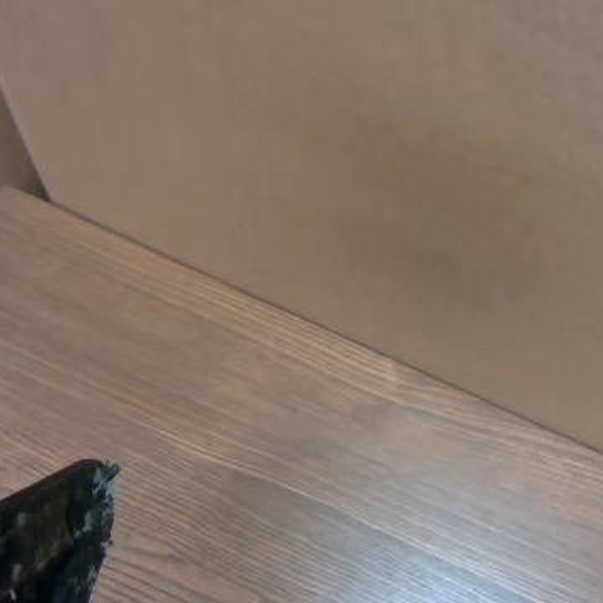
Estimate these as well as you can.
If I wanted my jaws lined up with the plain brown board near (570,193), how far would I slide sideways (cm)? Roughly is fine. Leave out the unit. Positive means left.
-12
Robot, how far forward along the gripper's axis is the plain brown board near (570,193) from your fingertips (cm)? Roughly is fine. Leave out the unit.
27
